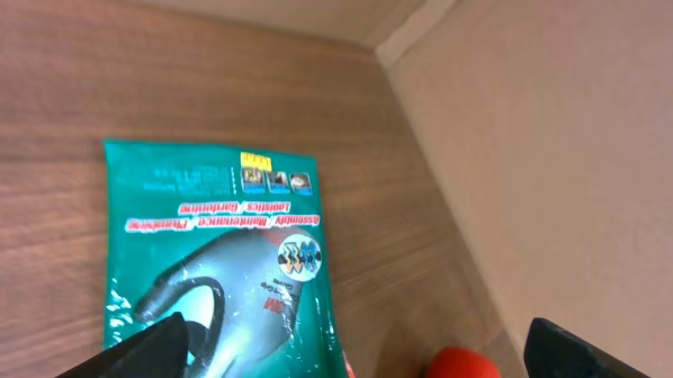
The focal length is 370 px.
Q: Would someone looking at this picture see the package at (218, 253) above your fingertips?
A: Yes.
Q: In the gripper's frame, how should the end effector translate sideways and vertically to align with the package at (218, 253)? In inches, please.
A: It's 3.5 inches to the left and 2.2 inches down.
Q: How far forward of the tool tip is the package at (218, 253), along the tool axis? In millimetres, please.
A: 125 millimetres or so.
